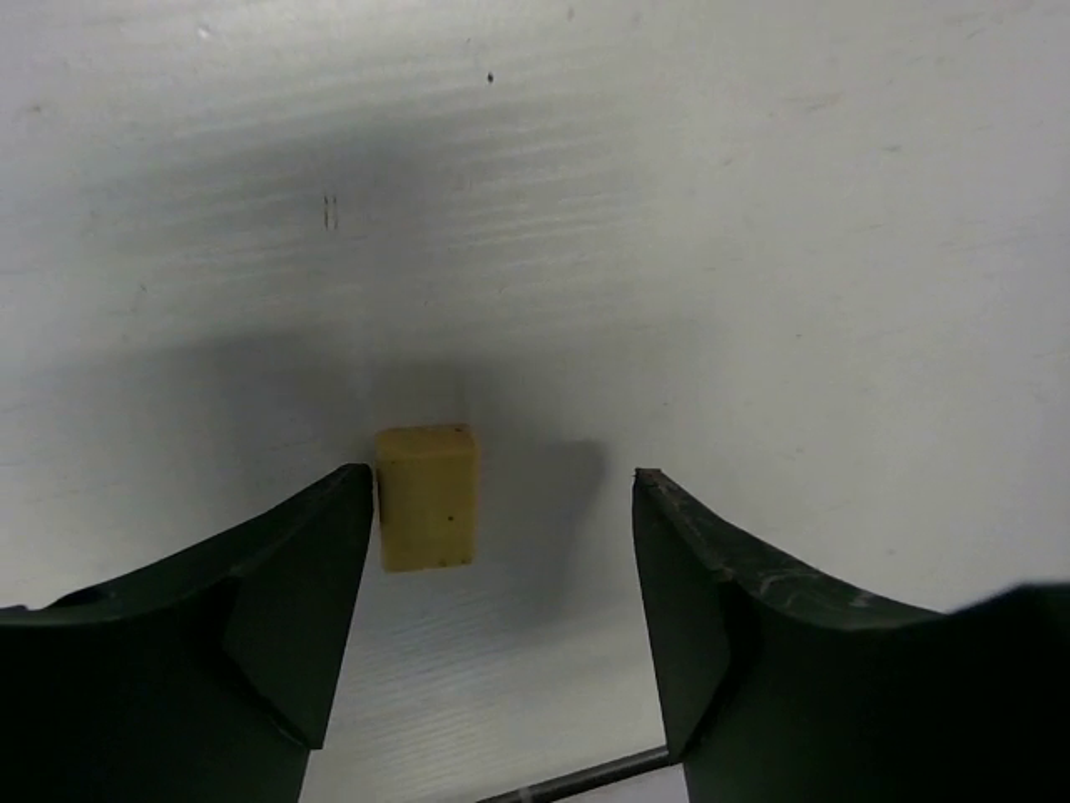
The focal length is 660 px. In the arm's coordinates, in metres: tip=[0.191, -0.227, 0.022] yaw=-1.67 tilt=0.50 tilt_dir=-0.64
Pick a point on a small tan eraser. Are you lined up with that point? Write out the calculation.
Small tan eraser: pixel (428, 496)
Spot straight below the gripper: (487, 456)
Gap right in the picture ≈ -0.016 m
Gap up in the picture ≈ -0.002 m
Picture right, in the arm's axes = (cos(yaw), sin(yaw)) = (cos(-1.67), sin(-1.67)) = (-0.099, -0.995)
Picture up, in the arm's axes = (-sin(yaw), cos(yaw)) = (0.995, -0.099)
Move = gap right · picture right + gap up · picture up = -0.016 · (-0.099, -0.995) + (-0.002) · (0.995, -0.099) = (0.000, 0.016) m
Goal = tip + move = (0.191, -0.227) + (0.000, 0.016) = (0.191, -0.211) m
Distance to move = √(0.000² + 0.016²) = 0.016 m
Lined up (within 0.02 m)? 0.016 < 0.02, so yes
